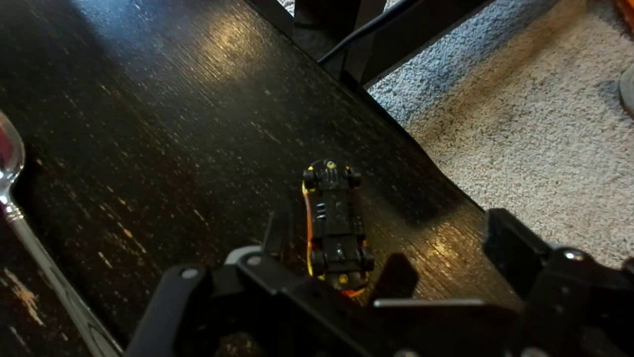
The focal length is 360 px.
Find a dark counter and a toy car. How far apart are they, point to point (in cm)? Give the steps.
Dark counter: at (164, 124), depth ≈ 21.0 cm
Toy car: at (338, 223), depth ≈ 18.1 cm
Difference in the image plane ≈ 11.3 cm
Depth difference = 21.0 − 18.1 = 2.9 cm
Straight-line distance = √(difference in the image plane² + depth difference²) = √(11.3² + 2.9²) = 11.7 cm
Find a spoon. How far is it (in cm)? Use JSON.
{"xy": [54, 272], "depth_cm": 16.9}
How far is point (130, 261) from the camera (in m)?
0.182
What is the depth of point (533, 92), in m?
0.780
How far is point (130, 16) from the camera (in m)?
0.235
